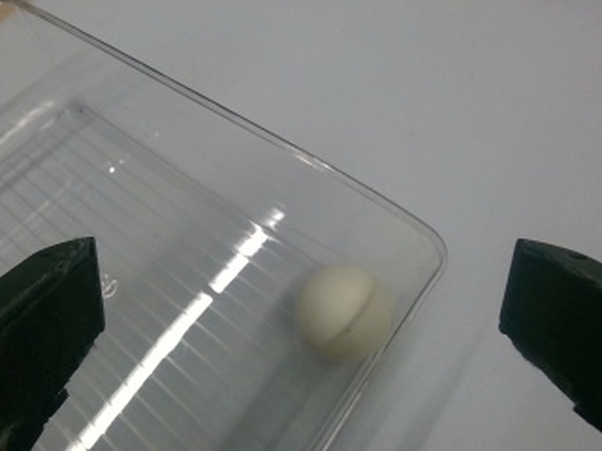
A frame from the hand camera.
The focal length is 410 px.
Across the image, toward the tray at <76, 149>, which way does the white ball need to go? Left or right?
Left.

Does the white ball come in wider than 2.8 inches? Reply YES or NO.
NO.

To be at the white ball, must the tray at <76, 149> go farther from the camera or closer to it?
Closer.

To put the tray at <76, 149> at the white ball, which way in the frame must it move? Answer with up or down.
Down.

